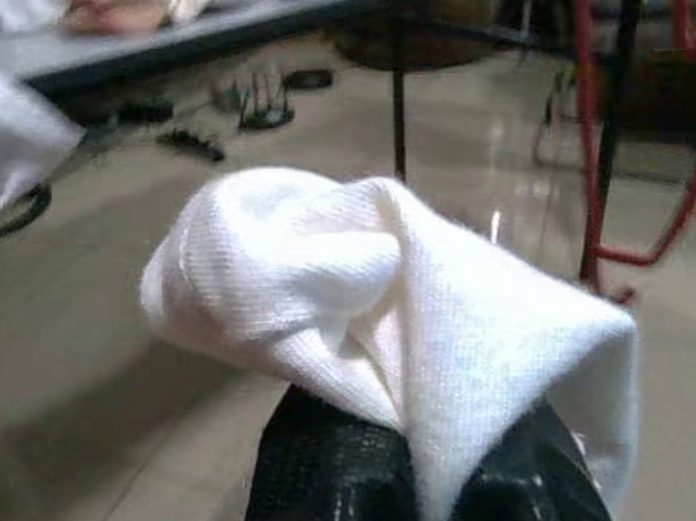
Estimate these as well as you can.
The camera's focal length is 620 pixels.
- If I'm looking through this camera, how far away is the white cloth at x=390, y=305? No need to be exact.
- 7cm
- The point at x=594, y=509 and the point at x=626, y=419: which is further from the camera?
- the point at x=626, y=419
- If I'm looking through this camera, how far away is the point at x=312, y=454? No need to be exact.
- 6cm
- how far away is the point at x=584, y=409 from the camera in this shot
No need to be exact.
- 8cm
